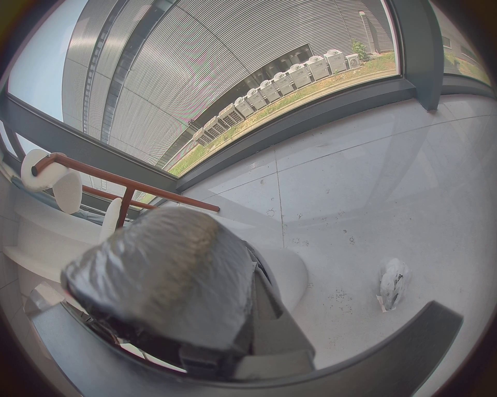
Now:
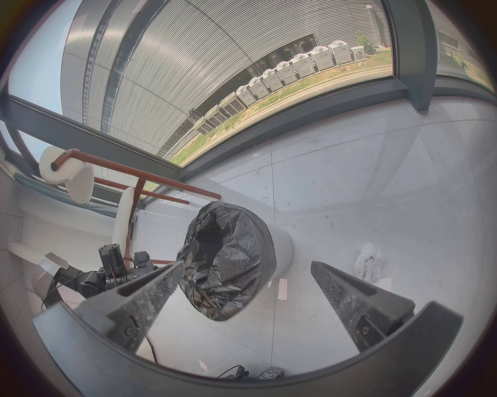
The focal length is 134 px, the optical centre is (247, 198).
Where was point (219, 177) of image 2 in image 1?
[218, 188]
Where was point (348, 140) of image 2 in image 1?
[362, 142]
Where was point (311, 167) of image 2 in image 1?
[323, 174]
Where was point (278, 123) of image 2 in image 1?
[282, 127]
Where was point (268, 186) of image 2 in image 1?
[274, 197]
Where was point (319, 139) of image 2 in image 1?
[329, 143]
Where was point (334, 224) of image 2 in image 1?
[353, 238]
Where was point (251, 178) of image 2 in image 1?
[254, 188]
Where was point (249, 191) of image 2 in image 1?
[252, 203]
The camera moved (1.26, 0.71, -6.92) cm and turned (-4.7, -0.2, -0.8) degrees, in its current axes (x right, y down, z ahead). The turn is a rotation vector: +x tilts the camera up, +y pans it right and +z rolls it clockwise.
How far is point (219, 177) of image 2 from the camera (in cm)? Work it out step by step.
Match in image 1: (218, 188)
Lens distortion: small
Without the rotation = (218, 188) rotated by (4.7, 0.2, 0.8) degrees = (218, 176)
Parallax in x = 218 − 219 = -1 px, too small to triangulate
Depth ≈ 75.7 cm
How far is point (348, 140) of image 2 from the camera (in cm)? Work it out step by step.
Match in image 1: (362, 142)
Lens distortion: too large to triangulate
Depth ≈ 37.8 cm
